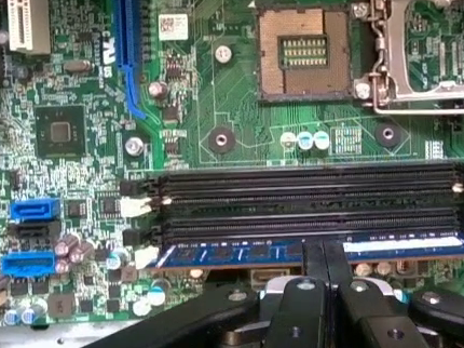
<question>Measure the straight-line distance from the ram located at column 229, row 253 to the green motherboard located at column 218, row 119.</question>
<answer>2 inches</answer>
<question>check: width of the CPU socket located at column 295, row 53 < 1 inch? Reply YES or NO.</question>
<answer>NO</answer>
<question>what depth is the green motherboard located at column 218, row 119 at</question>
<answer>7 inches</answer>
